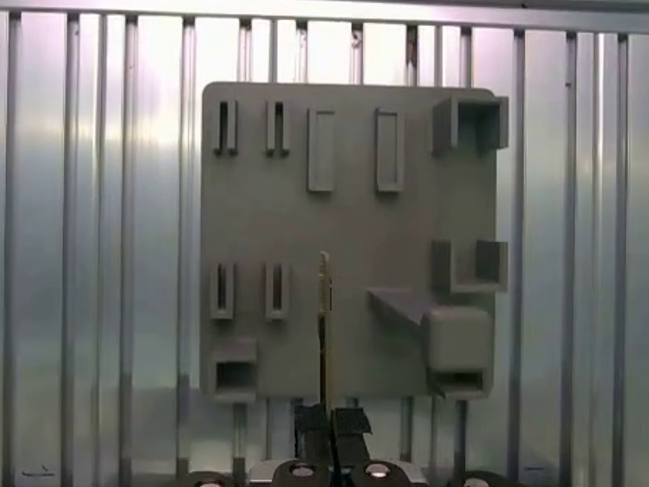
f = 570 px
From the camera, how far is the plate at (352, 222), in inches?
15.5 inches
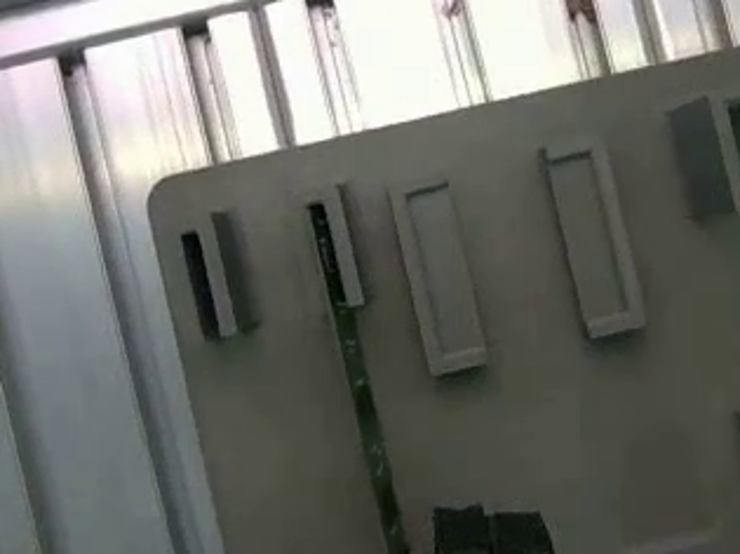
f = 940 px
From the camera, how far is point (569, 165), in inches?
10.6 inches
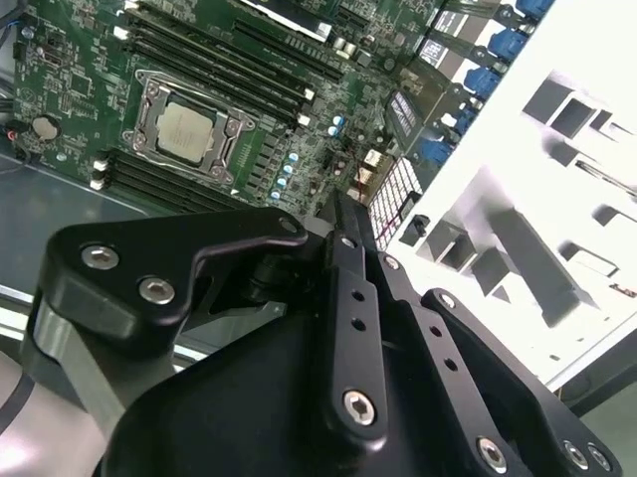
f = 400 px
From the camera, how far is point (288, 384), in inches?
2.8 inches
